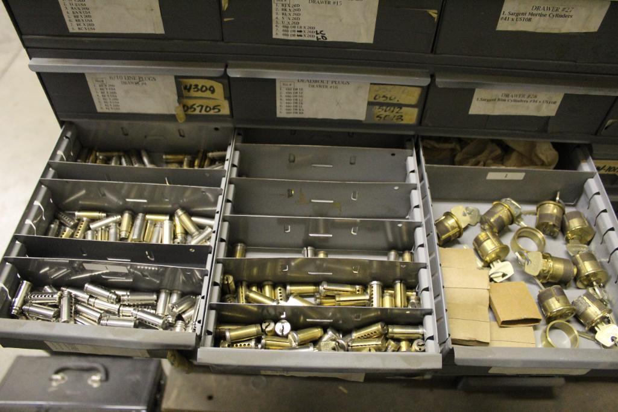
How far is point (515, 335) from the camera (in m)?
0.525
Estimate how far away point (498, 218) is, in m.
0.598
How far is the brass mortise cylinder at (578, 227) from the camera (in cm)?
58.5
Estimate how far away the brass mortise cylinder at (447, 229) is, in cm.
57.7
